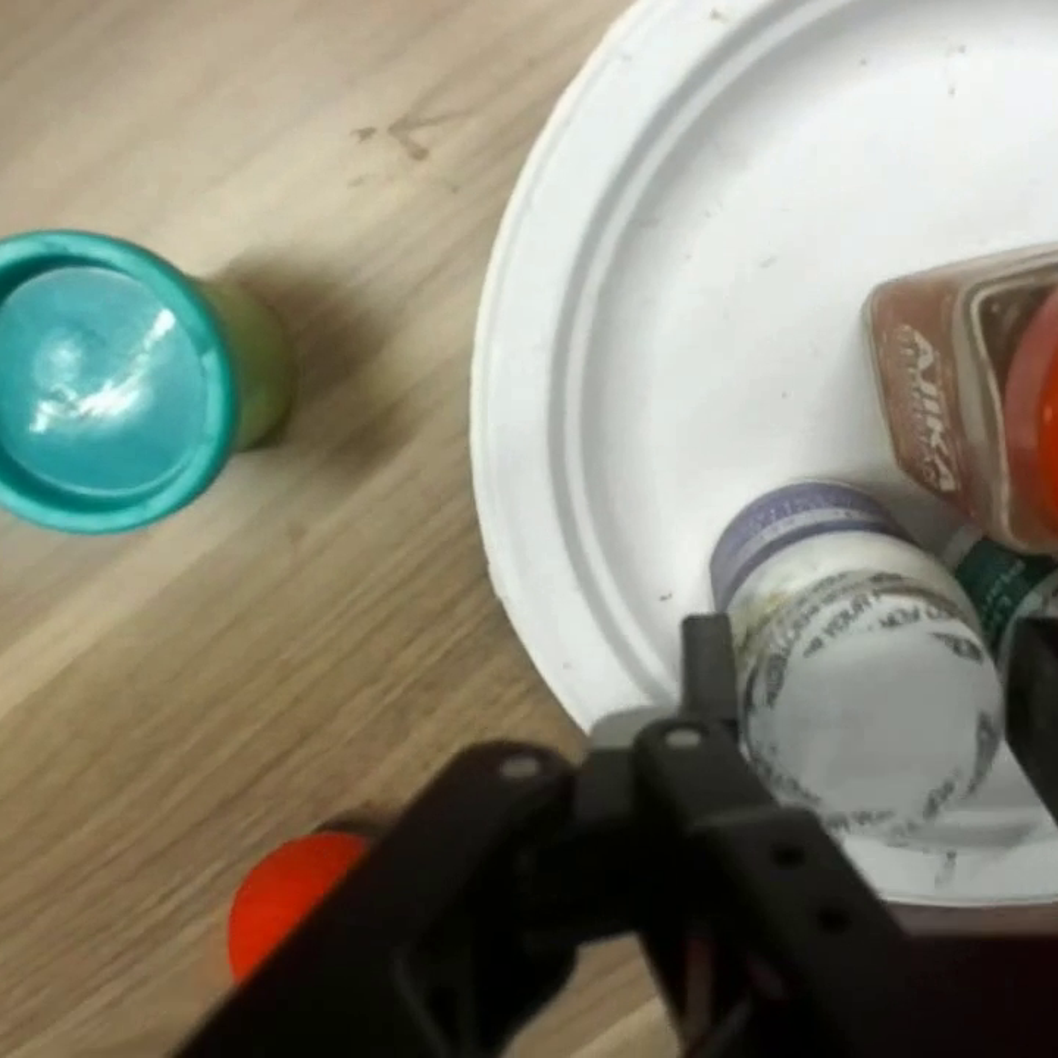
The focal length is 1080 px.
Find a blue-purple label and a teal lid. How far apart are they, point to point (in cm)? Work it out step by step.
Blue-purple label: at (810, 509), depth ≈ 20.2 cm
Teal lid: at (71, 362), depth ≈ 18.2 cm
Gap in the image plane ≈ 12.9 cm
Depth gap = 20.2 − 18.2 = 2.0 cm
Total distance = √(gap in the image plane² + depth gap²) = √(12.9² + 2.0²) = 13.1 cm
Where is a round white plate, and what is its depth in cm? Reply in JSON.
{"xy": [797, 149], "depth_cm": 22.2}
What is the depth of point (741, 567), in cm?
19.9
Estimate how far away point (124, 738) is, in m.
0.250
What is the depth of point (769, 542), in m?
0.194
